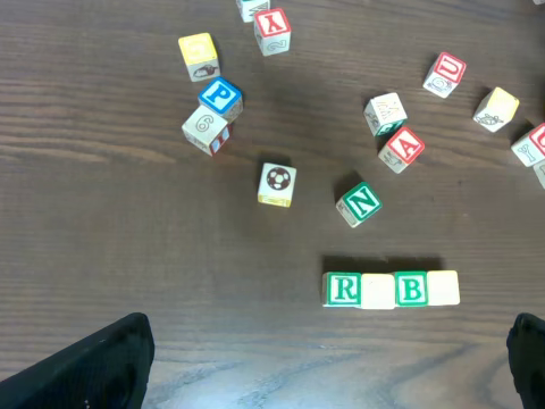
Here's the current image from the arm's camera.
(1) If the image were flipped horizontally, which would be further left, the cube at pixel (404, 147) or the pale block at pixel (500, 103)?
Solution: The pale block.
(2) If the pale block at pixel (500, 103) drifted to the left in the image, would it gain clearance from the cube at pixel (404, 147)?
Solution: No.
